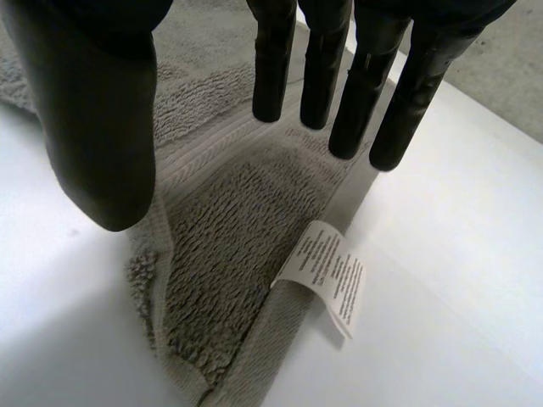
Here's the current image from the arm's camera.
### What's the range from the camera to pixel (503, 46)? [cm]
54 cm.

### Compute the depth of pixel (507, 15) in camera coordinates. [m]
0.53 m.

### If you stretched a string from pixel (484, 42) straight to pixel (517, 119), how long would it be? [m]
0.14 m.

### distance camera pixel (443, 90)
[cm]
55 cm.

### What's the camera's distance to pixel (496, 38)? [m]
0.54 m.

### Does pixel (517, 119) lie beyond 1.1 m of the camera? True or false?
False.

